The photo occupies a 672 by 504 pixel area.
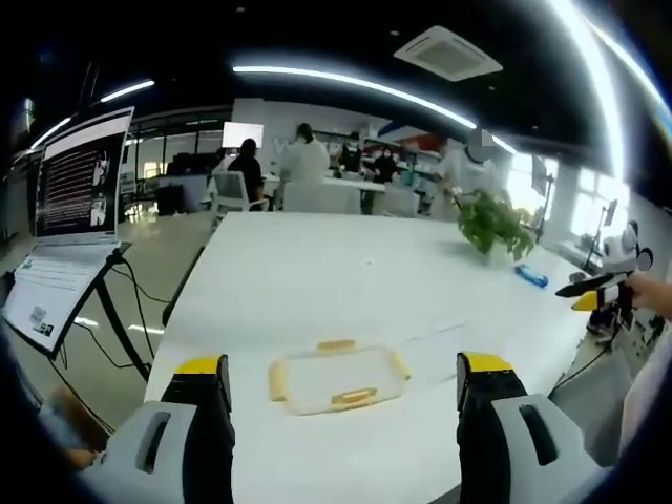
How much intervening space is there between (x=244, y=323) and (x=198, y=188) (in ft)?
13.673

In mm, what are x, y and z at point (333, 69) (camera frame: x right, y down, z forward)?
(-157, -3053, 2806)

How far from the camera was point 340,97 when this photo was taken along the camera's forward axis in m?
4.179

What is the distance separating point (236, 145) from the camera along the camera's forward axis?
238.6 centimetres

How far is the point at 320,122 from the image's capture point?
447.5 cm

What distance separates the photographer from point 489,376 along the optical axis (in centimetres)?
7.1

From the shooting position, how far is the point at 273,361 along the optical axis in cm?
29.5

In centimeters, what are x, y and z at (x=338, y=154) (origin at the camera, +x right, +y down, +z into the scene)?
(-8.9, -208.1, 446.0)

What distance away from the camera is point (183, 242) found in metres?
2.537

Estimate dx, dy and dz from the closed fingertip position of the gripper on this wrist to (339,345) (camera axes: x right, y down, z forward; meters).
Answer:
(-0.002, 0.103, 0.217)

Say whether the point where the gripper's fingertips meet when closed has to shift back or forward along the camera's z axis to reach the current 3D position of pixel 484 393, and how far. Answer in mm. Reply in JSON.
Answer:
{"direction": "back", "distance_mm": 63}

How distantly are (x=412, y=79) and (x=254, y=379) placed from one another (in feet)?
14.244

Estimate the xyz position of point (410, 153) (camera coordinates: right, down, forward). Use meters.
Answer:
(1.481, -2.163, 4.416)

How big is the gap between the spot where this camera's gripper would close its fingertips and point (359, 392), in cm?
16.9

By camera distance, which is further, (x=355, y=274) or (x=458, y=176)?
(x=458, y=176)

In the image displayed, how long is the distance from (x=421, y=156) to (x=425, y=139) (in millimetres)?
618

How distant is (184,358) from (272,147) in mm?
4892

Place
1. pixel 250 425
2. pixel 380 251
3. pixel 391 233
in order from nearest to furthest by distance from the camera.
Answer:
pixel 250 425, pixel 380 251, pixel 391 233

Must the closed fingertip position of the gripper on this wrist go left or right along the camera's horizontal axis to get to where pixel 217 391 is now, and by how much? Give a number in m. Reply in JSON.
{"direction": "left", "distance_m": 0.047}

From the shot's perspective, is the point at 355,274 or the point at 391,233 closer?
the point at 355,274

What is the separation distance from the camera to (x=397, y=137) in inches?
189.29

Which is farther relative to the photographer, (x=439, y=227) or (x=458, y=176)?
(x=458, y=176)

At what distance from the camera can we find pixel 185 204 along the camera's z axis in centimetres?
332.7

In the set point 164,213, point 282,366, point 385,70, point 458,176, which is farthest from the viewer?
point 164,213

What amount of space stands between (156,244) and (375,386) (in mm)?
3402

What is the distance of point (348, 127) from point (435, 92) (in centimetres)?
226.0

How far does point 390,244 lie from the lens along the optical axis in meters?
0.864
